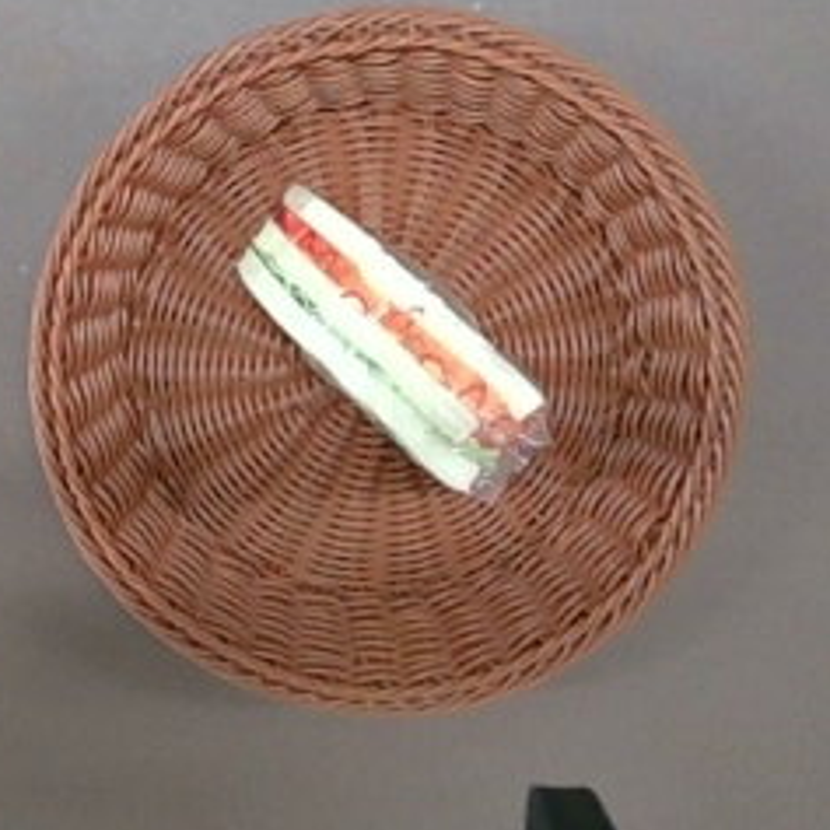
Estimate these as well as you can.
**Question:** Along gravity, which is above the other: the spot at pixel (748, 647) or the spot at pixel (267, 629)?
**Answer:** spot at pixel (267, 629)

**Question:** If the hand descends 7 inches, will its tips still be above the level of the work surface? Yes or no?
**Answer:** Yes.

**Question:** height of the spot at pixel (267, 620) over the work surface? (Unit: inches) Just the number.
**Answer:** 1.2

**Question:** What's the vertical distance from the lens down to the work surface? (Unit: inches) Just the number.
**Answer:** 23.8

